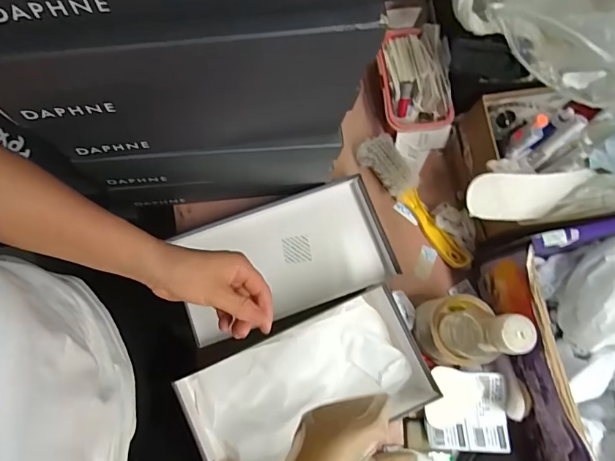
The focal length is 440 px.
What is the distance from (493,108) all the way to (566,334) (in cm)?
32.7

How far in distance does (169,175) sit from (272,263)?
0.660ft

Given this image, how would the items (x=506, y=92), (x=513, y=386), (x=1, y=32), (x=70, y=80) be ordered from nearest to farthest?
(x=1, y=32), (x=70, y=80), (x=513, y=386), (x=506, y=92)

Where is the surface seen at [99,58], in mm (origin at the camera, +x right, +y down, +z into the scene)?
(-143, -117, 292)

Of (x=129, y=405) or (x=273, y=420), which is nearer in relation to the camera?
(x=129, y=405)

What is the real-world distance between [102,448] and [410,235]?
503 millimetres

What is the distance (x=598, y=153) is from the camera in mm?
668

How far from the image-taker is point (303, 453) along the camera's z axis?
1.172ft

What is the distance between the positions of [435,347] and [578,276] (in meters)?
0.21

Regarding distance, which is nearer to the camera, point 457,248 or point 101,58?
point 101,58

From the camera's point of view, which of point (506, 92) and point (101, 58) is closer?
point (101, 58)

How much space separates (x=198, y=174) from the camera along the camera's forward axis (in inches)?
21.17

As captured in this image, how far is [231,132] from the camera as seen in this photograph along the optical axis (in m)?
0.45

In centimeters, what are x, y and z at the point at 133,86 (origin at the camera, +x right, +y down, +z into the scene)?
(-13.5, -11.1, 33.2)

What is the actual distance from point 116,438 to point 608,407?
603 millimetres

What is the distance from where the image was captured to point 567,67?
0.61 meters

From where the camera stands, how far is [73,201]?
373 mm

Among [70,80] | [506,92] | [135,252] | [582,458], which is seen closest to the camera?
[70,80]

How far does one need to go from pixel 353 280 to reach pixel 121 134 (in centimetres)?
37.6

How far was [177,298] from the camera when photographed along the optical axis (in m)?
0.41

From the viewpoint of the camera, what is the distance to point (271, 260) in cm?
64.3

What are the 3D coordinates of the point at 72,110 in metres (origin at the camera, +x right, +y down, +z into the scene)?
(-0.193, -0.098, 0.346)

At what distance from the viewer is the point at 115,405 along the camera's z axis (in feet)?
1.24
